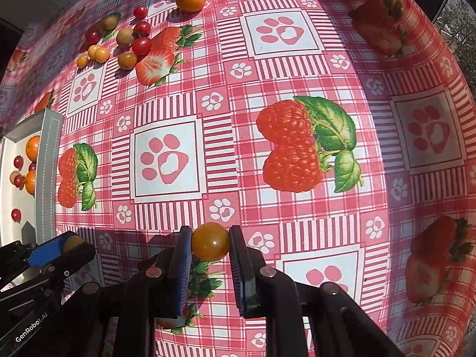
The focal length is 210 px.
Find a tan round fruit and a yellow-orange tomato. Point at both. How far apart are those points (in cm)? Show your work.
Tan round fruit: pixel (124, 39), depth ≈ 20.3 cm
Yellow-orange tomato: pixel (209, 238), depth ≈ 10.7 cm
Offset in the image plane ≈ 23.0 cm
Depth offset = 20.3 - 10.7 = 9.6 cm
Total distance = √(offset in the image plane² + depth offset²) = √(23.0² + 9.6²) = 24.9 cm
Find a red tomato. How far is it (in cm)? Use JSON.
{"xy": [141, 47], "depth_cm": 19.5}
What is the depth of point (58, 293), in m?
0.107
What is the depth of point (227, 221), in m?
0.167
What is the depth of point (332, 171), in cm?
14.7
